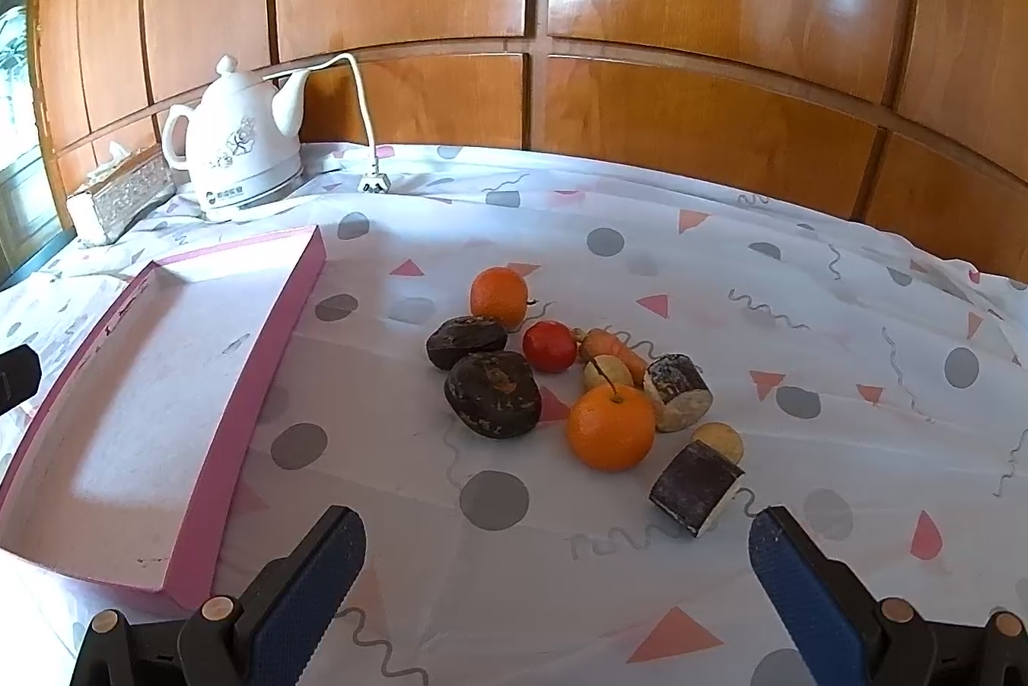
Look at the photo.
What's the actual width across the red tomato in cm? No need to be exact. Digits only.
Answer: 3
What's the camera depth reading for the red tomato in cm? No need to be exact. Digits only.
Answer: 26
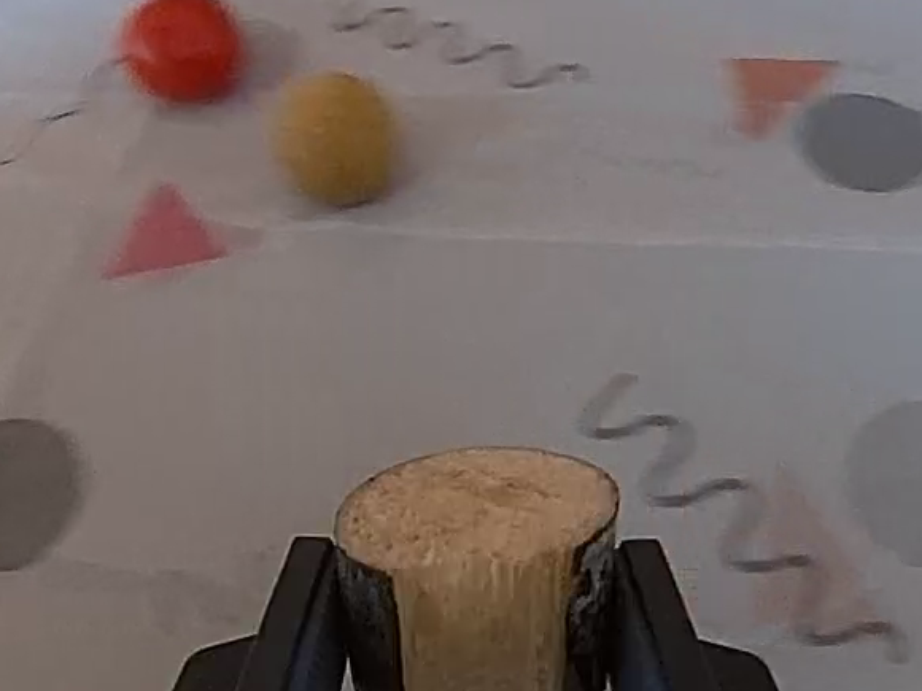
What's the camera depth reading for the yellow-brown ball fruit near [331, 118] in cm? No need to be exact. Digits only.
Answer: 19
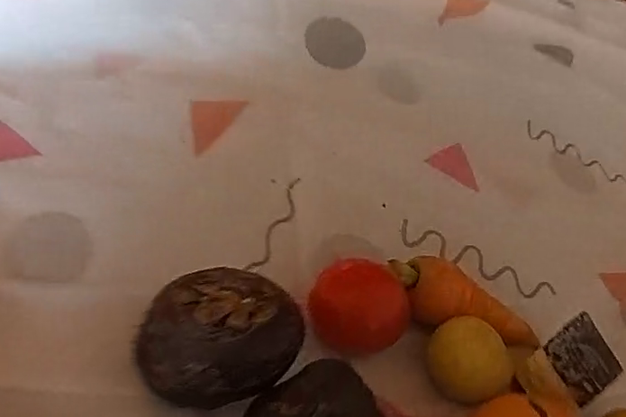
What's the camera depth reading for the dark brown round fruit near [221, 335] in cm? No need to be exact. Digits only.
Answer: 14
